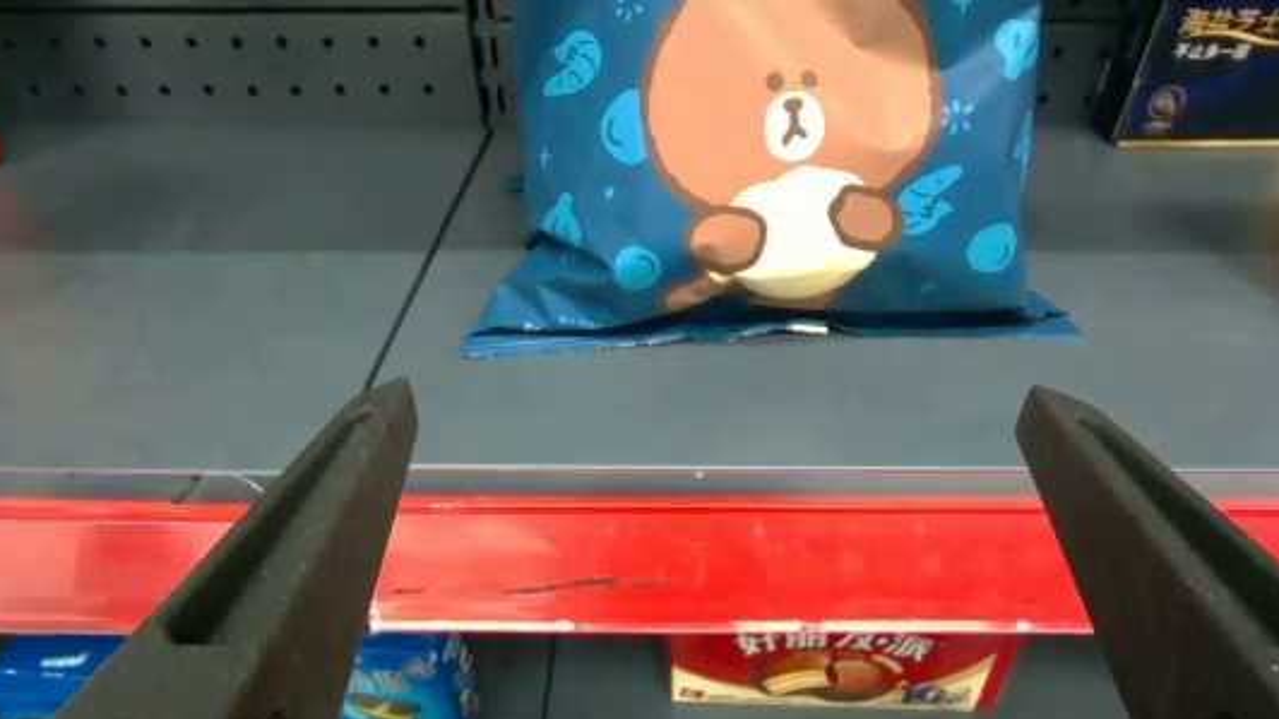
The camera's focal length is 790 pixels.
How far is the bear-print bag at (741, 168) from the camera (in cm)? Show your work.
Actual size ≈ 17.3 cm
Endpoints: (522, 178), (1027, 156)
Apparent size = √((1027 − 522)² + (178 − 156)²) = 505 px
Depth = focal length × actual size ÷ apparent size = 790 × 17.3 ÷ 505 = 27.1 cm
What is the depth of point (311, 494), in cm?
9.7
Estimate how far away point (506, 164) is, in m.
0.417
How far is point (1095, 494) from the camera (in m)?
0.103
